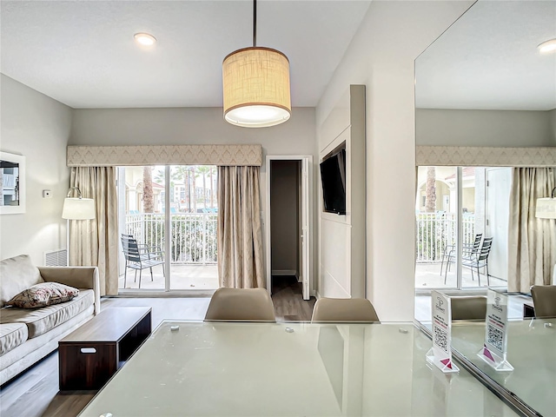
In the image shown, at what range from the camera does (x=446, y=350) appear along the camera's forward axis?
3.87 feet

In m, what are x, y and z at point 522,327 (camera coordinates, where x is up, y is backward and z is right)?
(-0.41, -1.03, 0.84)

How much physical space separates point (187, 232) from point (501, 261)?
4581 mm

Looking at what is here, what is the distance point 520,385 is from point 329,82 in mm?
3516

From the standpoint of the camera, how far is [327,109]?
3889mm

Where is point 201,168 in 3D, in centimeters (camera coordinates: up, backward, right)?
(65, -488, -125)

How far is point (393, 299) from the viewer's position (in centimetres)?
206

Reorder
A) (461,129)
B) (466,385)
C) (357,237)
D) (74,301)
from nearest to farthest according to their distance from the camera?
(466,385)
(461,129)
(357,237)
(74,301)

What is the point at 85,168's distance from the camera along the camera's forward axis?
15.1 ft

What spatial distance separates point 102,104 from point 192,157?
5.10 feet

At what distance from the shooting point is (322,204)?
4.23 m

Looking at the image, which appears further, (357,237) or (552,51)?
(357,237)

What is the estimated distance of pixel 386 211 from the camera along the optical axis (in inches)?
84.3

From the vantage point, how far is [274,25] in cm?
260

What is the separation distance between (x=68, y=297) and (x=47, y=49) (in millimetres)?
2457

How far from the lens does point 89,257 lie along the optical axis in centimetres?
456

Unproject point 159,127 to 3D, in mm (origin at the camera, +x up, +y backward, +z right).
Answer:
(1265, -4688, -1847)

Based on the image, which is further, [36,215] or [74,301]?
[36,215]

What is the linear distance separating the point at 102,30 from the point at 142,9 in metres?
0.55

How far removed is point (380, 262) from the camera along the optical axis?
7.36ft

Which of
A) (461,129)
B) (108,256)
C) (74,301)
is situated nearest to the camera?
(461,129)

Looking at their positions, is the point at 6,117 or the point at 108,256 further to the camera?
the point at 108,256

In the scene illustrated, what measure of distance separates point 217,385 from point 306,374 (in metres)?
0.34
